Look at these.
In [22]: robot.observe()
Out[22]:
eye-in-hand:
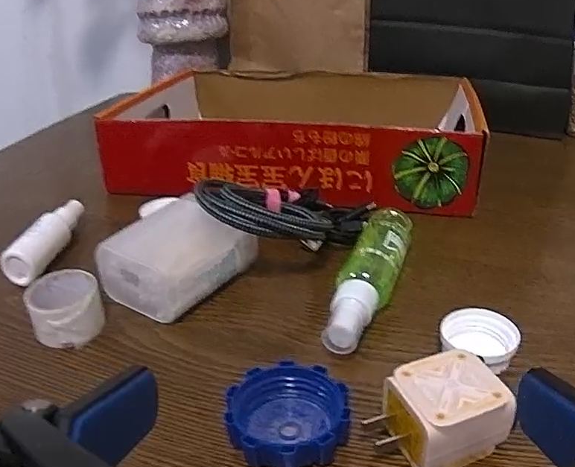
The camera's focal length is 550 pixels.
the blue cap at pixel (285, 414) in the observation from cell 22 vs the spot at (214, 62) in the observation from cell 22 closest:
The blue cap at pixel (285, 414) in the observation from cell 22.
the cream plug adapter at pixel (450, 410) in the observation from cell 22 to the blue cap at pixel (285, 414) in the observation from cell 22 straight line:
0.07 m.
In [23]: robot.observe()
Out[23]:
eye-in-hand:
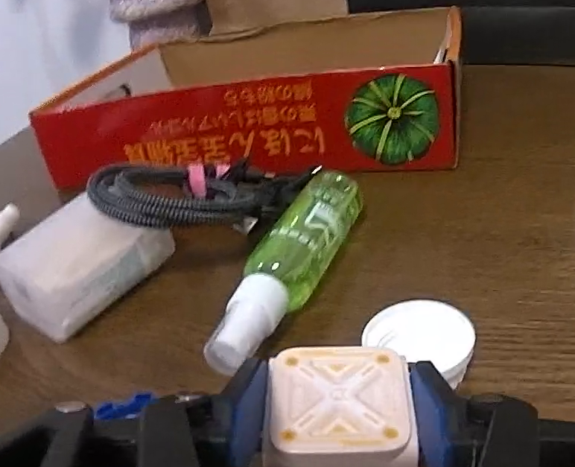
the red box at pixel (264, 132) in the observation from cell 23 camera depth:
0.36 m.
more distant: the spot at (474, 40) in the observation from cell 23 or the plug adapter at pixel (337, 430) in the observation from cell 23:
The spot at (474, 40) in the observation from cell 23.
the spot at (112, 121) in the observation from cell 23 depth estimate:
0.39 m.
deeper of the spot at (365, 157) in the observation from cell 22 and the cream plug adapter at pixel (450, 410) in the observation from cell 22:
The spot at (365, 157) in the observation from cell 22.
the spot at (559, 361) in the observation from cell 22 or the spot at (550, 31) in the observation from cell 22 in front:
The spot at (559, 361) in the observation from cell 22.
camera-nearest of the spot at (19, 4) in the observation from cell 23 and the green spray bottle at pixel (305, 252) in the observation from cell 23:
The green spray bottle at pixel (305, 252) in the observation from cell 23.
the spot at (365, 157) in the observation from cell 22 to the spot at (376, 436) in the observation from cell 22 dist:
0.24 m.
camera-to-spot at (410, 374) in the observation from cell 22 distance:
0.22 m.
